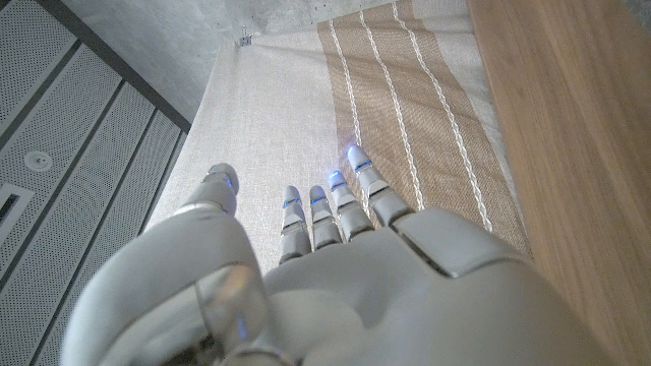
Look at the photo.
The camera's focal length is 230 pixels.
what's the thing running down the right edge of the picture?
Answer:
It's a brown panel with a wood-grain finish.
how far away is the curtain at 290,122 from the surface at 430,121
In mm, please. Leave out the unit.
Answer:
358
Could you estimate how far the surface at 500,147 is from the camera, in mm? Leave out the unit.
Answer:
462
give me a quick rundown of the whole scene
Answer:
A grey robotic hand with bluish lights near its fingertips is reaching toward a beige and brown fabric with braided light stripes. There's a wood-grain panel on one side and perforated grey panels on the other, with a plain grey surface behind the fabric.
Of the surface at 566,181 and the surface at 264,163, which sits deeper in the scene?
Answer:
surface at 264,163
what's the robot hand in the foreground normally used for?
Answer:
It's normally used for grasping and handling objects.
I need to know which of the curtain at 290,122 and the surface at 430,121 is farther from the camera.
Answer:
curtain at 290,122
